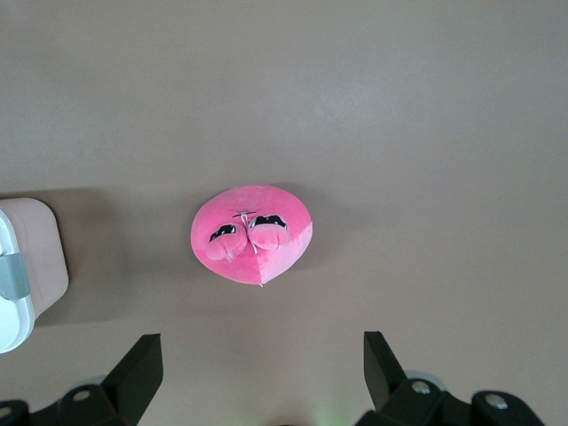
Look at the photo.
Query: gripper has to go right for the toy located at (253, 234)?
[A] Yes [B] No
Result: B
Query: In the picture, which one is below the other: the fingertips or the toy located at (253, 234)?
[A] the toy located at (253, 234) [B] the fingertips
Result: B
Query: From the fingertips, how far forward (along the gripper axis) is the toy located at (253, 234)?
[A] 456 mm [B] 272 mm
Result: B
